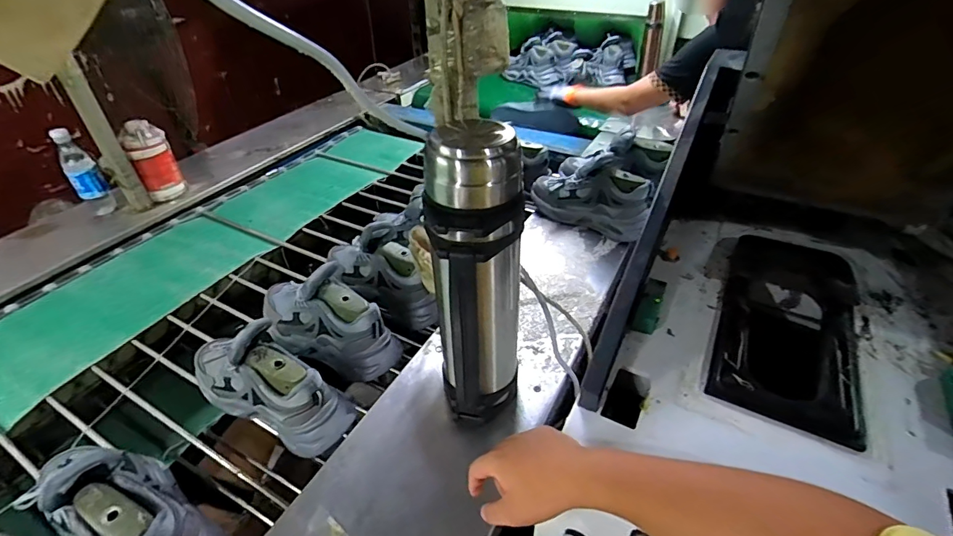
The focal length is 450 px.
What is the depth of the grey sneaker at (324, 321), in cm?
75.7
